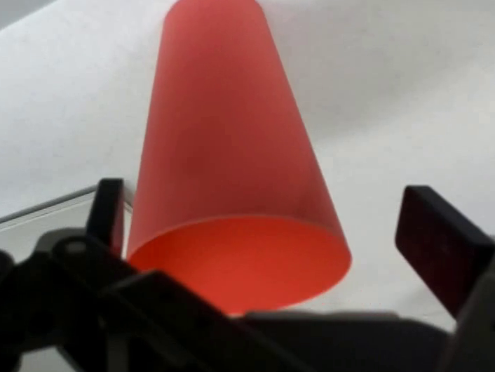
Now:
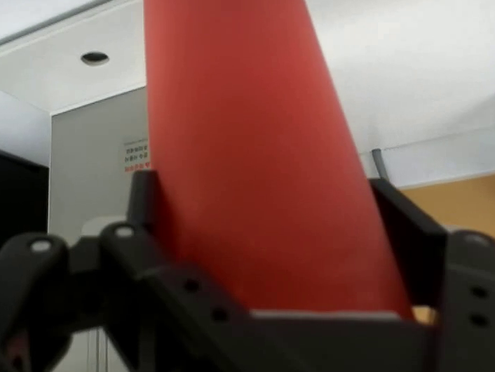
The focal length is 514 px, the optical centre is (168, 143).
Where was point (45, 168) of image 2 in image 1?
hidden
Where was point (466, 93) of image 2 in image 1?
[402, 279]
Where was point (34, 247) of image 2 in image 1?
on the gripper
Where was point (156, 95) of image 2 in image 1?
hidden
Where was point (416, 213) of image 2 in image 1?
on the gripper
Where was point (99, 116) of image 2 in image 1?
hidden
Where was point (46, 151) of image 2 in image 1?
hidden
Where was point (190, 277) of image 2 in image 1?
on the gripper
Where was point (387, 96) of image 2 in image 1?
hidden
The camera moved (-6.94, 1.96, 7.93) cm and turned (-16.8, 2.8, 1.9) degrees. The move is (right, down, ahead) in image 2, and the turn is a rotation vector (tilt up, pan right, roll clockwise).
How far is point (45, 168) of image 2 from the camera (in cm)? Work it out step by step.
Same point in image 1: hidden, so can't triangulate
Estimated depth ≈ 65.8 cm
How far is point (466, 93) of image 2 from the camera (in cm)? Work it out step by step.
Same point in image 1: (402, 279)
Lens distortion: small
With the camera's turn undone = (402, 279) rotated by (16.8, -2.8, -1.9) degrees = (367, 117)
Parallax in x = 367 - 466 = -99 px
Pixels from centre = 367 - 168 = 199 px
Depth = (focal length × move right - pixels from centre × move ahead) / parallax = (514 × (-6.94) - 199 × 7.93) / (-99) = (-3567.16 - 1578.07) / (-99) = -5145.23 / (-99) = 52.0 cm
